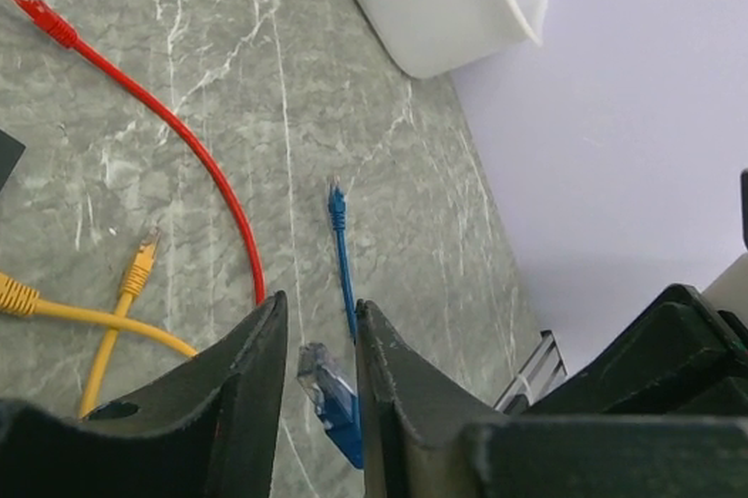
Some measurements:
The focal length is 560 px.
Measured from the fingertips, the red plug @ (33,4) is 21.8 cm away.
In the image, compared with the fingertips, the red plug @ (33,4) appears higher.
